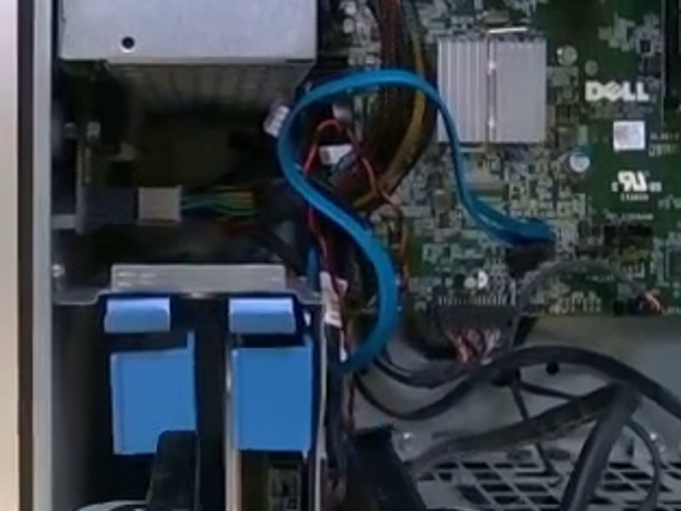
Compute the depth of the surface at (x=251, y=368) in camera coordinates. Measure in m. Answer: ~0.220m
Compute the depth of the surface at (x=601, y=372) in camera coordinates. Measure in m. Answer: ~0.393m
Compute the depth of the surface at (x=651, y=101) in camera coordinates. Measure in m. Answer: ~0.375m
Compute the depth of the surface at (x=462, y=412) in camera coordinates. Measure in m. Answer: ~0.385m
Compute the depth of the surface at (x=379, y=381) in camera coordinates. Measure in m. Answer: ~0.377m
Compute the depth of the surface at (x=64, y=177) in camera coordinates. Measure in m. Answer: ~0.221m
